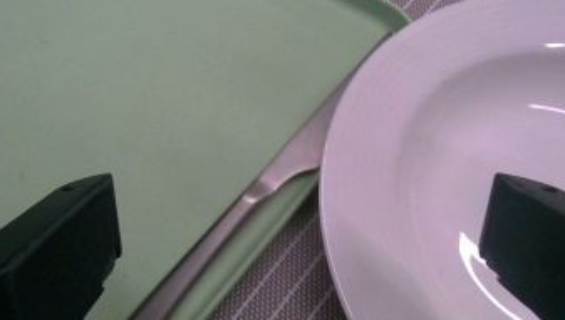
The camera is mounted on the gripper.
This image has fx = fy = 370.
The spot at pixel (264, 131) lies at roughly 19 cm from the camera.
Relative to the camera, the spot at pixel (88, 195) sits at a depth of 8 cm.
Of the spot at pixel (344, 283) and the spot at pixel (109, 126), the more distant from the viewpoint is the spot at pixel (109, 126).
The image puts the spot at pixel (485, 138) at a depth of 18 cm.
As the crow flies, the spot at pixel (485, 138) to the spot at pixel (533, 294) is 12 cm.
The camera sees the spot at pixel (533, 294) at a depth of 8 cm.
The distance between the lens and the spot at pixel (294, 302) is 16 cm.
